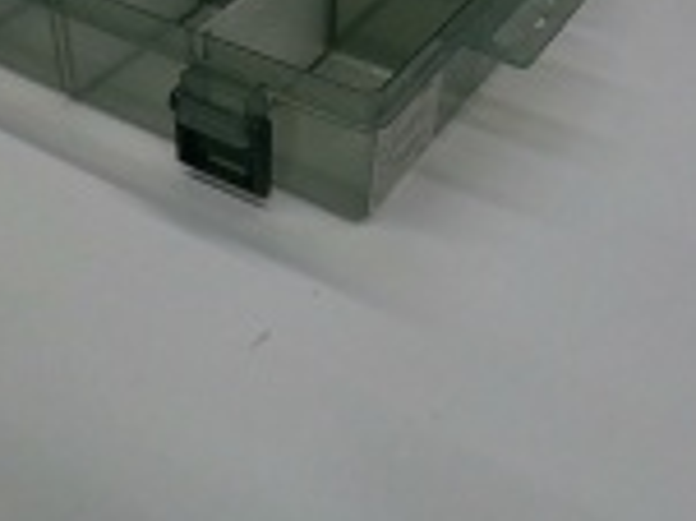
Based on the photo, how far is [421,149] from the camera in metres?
0.267

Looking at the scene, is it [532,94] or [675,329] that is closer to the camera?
[675,329]

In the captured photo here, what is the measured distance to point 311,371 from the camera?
219 millimetres

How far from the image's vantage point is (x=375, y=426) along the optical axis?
0.210 m

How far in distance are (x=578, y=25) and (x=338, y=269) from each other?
13.6cm

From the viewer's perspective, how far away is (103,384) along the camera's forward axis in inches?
8.36

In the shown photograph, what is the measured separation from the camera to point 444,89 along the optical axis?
0.852 ft

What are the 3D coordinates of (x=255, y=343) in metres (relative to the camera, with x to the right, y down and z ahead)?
(-0.021, 0.018, 0.224)

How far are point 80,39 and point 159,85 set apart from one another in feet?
0.089

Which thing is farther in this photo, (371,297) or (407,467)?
(371,297)

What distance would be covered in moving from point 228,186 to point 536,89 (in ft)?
0.327

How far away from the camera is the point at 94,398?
0.210 meters

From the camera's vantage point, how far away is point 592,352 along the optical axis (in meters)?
0.228

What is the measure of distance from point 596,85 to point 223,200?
12.0 cm

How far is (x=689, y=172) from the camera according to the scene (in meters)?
0.274

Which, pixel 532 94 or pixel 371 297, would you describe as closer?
pixel 371 297

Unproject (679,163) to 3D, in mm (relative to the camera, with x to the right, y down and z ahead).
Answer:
(89, -26, 277)

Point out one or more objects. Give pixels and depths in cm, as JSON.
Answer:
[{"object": "box", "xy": [43, 20], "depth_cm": 26.6}]
